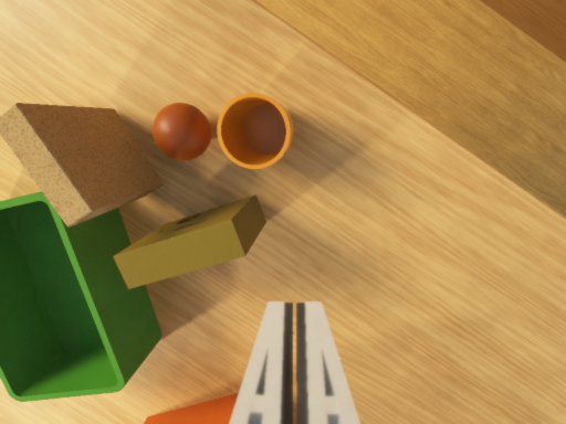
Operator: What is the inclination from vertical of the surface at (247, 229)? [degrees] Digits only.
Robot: 0
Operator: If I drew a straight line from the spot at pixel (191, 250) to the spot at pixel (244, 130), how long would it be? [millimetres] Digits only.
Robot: 105
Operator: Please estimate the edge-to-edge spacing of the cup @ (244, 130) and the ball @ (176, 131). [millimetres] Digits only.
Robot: 16
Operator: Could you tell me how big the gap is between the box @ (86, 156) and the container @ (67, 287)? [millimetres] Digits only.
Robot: 23
